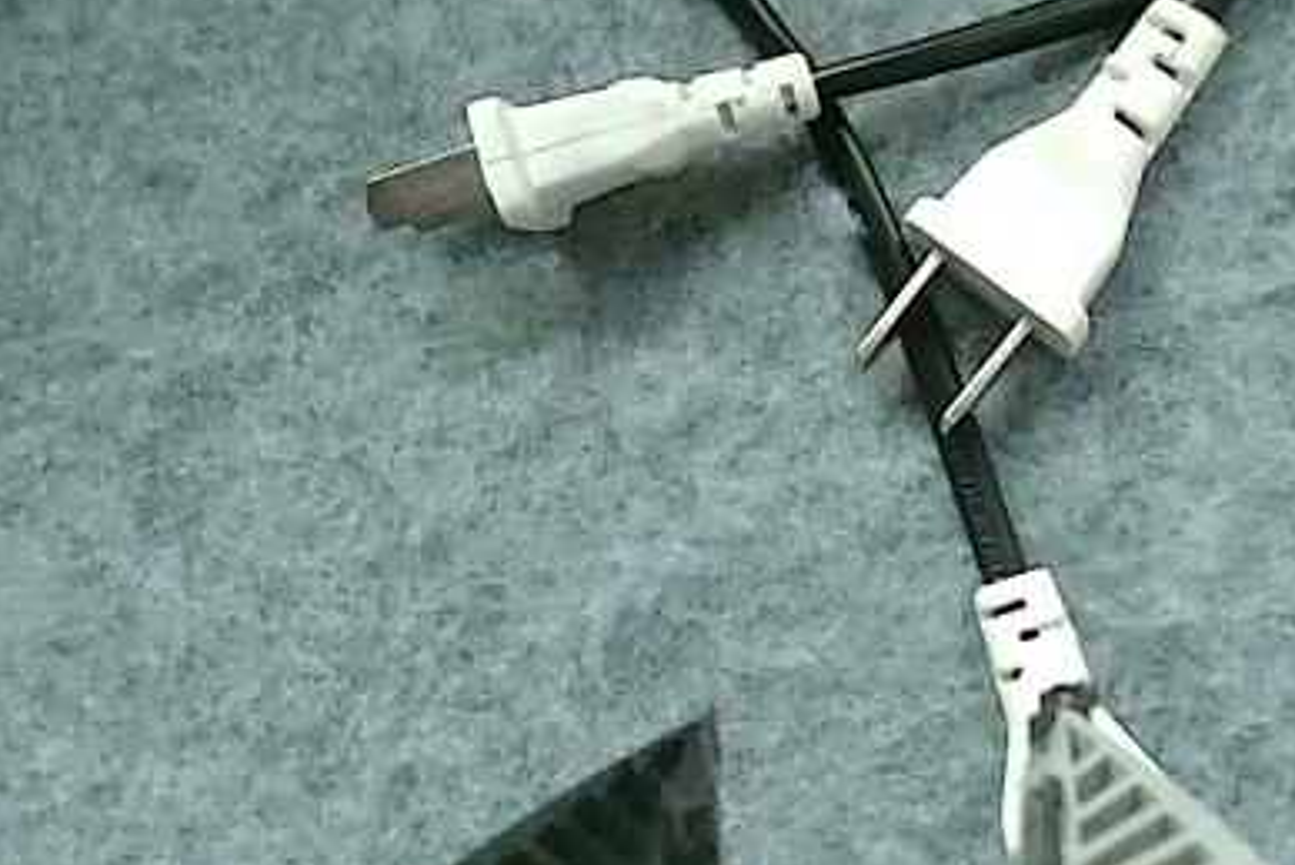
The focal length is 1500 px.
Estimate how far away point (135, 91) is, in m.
0.204
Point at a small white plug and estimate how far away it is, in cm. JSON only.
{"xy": [542, 158], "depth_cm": 16.9}
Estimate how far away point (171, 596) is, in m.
0.199
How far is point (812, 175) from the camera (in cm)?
18.3
